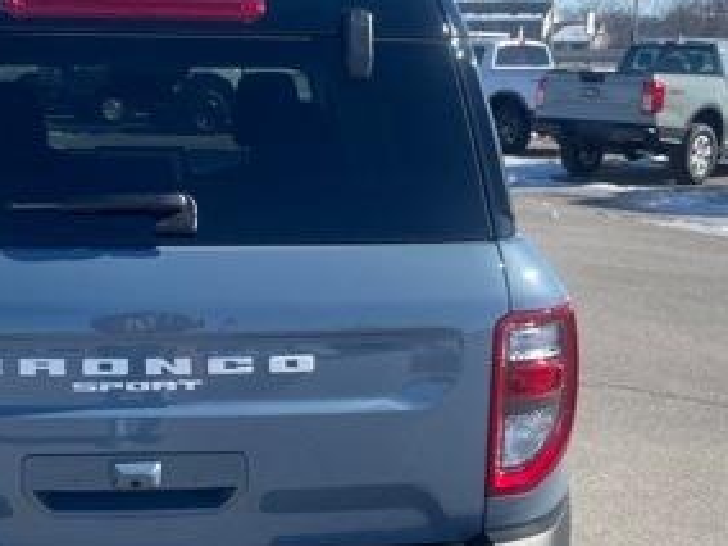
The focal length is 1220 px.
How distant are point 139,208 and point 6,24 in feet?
1.90

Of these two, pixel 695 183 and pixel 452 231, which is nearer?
pixel 452 231

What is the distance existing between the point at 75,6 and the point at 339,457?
1.18 meters

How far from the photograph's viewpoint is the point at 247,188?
8.92ft

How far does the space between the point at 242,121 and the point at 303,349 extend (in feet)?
2.03

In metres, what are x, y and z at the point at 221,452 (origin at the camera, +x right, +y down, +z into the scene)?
(-0.30, 0.38, 2.57)

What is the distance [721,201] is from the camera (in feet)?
55.8

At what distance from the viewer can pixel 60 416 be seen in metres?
2.48

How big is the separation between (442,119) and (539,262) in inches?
15.8

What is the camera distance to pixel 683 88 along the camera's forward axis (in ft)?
60.0

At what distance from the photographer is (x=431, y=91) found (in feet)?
9.54

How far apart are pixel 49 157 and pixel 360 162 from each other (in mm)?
698

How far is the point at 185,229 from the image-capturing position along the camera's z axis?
8.50ft

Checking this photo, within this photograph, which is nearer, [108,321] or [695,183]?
[108,321]

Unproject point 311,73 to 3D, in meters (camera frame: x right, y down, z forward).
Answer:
(-0.12, -0.46, 2.86)

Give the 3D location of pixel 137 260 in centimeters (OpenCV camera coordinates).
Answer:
(-48, -3, 254)

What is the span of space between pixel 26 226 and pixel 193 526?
2.42ft

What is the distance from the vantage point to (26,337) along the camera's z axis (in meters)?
2.45

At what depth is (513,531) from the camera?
110 inches

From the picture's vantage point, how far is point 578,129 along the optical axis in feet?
61.0
